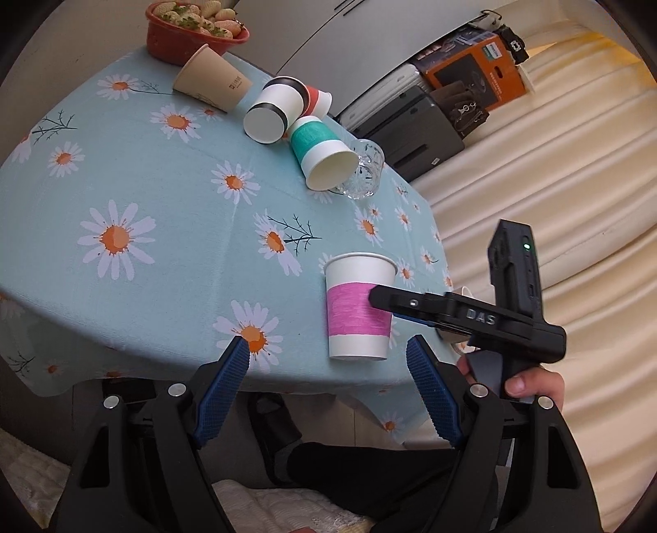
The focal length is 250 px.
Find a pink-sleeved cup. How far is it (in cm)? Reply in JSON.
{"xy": [359, 328], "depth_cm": 21.0}
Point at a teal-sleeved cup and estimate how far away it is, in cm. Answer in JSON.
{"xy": [327, 161], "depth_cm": 28.1}
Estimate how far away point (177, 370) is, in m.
0.153
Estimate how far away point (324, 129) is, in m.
0.292
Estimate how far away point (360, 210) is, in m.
0.394
